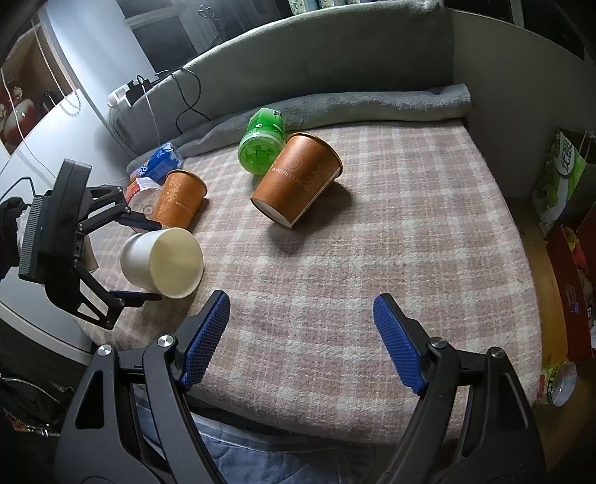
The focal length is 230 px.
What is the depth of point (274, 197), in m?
0.210
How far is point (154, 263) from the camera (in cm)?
19.0
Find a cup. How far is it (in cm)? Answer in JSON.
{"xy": [307, 164], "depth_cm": 21.4}
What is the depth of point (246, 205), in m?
0.298
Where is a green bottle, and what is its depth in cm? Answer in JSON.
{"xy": [263, 140], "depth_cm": 27.3}
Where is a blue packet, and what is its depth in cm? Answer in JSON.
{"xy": [166, 158], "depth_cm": 41.3}
